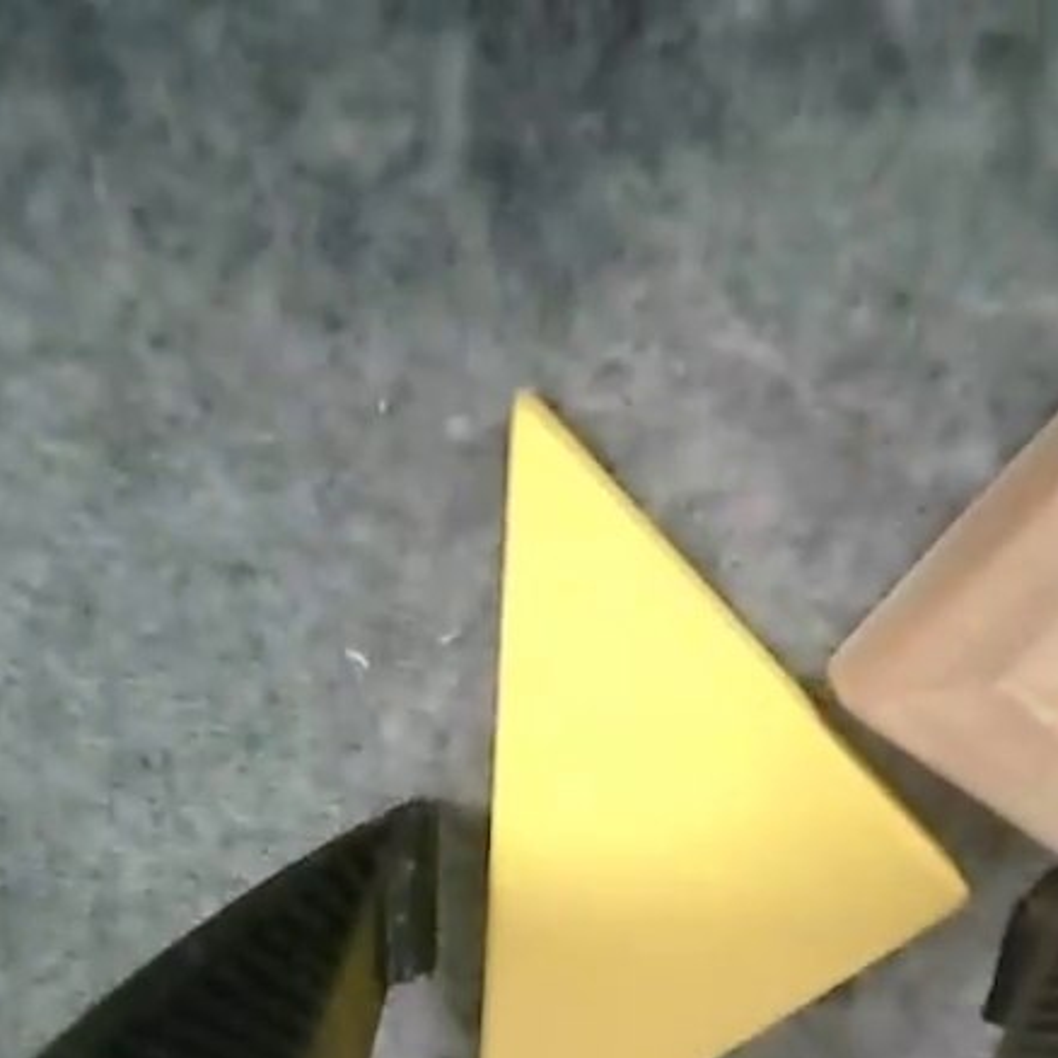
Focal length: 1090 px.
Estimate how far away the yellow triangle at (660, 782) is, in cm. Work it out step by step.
Physical span ≈ 4.6 cm
Opposite edges: (494, 775), (889, 792)
Apparent span = sqrt((889 - 494)^2 + (792 - 775)^2) = 395 px
Distance from the camera = focal length * physical span / apparent span = 1090 * 4.6 / 395 = 12.7 cm
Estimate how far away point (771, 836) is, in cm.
13.2
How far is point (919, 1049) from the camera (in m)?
0.154
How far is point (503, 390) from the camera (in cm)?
11.3
